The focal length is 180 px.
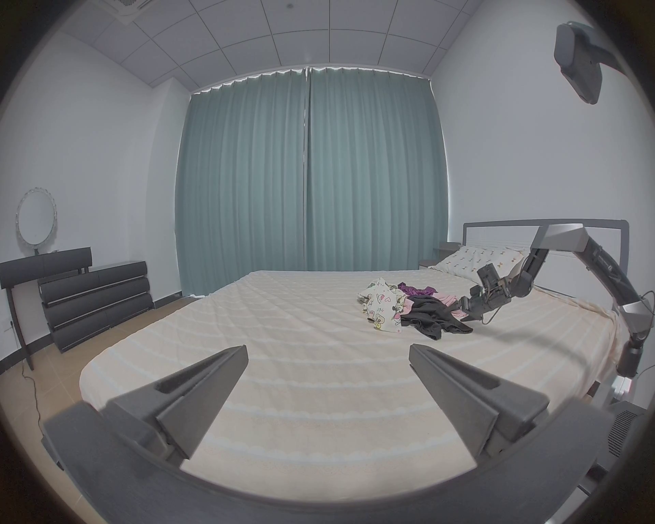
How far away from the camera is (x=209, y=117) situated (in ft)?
5.255

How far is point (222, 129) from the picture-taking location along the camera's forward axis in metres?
1.636

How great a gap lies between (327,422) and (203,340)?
0.417 m

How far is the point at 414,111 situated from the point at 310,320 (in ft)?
8.241

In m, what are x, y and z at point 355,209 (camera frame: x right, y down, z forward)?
(0.294, -0.550, 1.776)

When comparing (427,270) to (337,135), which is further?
(337,135)

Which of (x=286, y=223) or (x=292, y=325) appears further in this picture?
(x=286, y=223)

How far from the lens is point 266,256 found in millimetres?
1844

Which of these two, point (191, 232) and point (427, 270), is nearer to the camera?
point (427, 270)

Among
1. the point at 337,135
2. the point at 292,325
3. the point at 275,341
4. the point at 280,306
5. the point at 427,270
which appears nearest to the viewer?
the point at 275,341

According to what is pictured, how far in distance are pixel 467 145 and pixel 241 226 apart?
2514mm

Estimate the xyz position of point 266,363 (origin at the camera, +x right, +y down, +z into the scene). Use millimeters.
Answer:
(-143, 241, 374)

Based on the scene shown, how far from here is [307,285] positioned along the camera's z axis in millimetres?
1077

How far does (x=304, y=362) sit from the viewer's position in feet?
1.273

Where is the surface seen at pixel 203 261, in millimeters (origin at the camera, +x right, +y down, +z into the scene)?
(-1490, -16, 1872)

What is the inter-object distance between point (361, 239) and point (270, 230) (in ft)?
3.168

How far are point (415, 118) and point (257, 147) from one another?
74.21 inches

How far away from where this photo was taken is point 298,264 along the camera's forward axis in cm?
181.9

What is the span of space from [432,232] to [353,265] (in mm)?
1004

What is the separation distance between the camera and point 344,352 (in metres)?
0.427

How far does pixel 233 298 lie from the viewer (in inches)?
31.68

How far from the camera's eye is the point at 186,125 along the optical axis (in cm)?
161.1

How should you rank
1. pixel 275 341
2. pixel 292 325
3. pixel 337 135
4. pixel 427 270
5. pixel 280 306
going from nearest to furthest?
pixel 275 341
pixel 292 325
pixel 280 306
pixel 427 270
pixel 337 135
